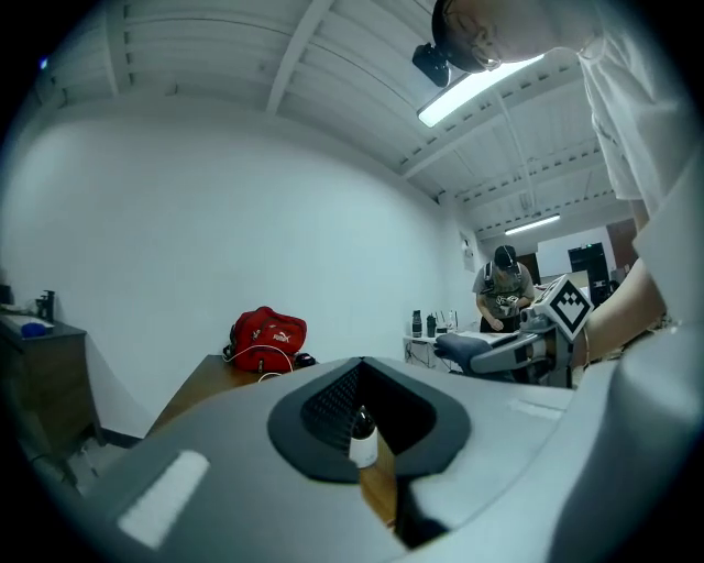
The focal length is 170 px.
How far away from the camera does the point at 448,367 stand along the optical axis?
5.284ft

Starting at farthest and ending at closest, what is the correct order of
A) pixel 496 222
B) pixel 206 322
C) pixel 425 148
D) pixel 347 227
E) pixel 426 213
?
pixel 496 222 > pixel 426 213 > pixel 425 148 > pixel 347 227 > pixel 206 322

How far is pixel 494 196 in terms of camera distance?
2298 millimetres

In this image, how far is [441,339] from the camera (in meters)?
0.247

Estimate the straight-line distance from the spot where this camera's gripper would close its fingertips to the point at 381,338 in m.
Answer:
1.402

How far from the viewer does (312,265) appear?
1151 mm

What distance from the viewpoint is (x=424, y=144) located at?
5.447ft

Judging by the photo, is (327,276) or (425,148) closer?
(327,276)

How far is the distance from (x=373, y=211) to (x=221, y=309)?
4.918 feet

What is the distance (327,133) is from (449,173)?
1875mm

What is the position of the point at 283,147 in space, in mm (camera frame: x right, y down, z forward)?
(-611, -1101, 1114)

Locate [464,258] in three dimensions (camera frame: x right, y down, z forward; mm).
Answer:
(1686, -314, 2316)

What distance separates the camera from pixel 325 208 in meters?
1.272

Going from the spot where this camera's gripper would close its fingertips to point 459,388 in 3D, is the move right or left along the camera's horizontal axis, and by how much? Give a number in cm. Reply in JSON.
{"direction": "right", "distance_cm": 3.6}

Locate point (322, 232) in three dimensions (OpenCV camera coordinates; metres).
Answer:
(-0.256, -0.357, 1.233)

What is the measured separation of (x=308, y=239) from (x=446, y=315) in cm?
203.3

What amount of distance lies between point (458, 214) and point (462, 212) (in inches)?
12.36

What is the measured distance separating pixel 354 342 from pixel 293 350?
596 millimetres

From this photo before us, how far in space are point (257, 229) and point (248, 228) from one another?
0.063 m

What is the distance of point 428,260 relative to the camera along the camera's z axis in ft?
6.751

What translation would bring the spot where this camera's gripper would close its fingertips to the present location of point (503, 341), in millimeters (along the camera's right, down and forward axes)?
(244, 54, 111)

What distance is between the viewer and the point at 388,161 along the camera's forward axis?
6.411 ft

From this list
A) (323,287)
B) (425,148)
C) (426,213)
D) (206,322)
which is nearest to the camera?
(206,322)

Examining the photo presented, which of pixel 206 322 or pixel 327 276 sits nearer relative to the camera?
pixel 206 322

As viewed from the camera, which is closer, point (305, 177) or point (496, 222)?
point (305, 177)

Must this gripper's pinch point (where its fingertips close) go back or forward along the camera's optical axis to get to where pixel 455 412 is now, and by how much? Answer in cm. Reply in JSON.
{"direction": "back", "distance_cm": 6.5}

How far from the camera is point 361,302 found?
1347 mm
